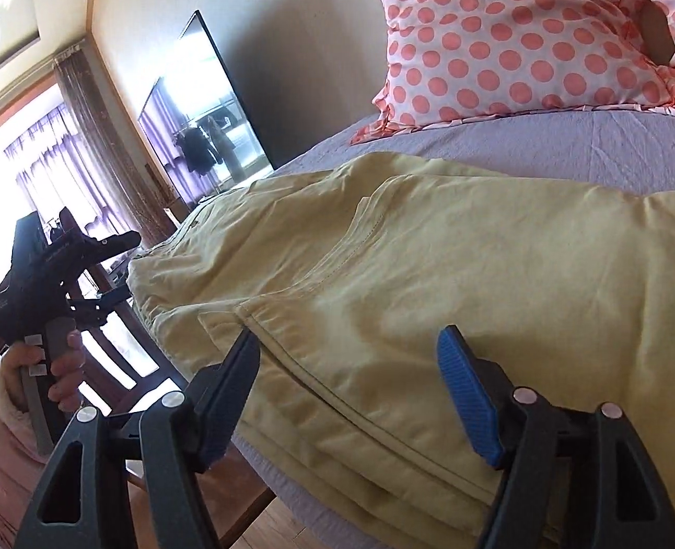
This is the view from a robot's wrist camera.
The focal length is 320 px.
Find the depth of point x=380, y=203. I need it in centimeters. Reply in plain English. Measured from the camera, point x=380, y=203 is 23.4 cm away.
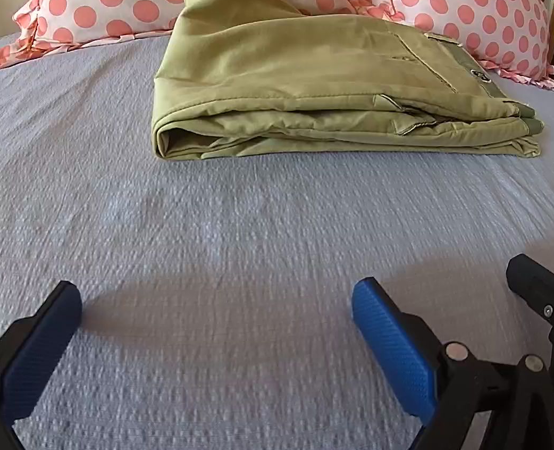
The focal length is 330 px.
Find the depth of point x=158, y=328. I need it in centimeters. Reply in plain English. Measured from the camera, point x=158, y=328 is 10.2 cm away.
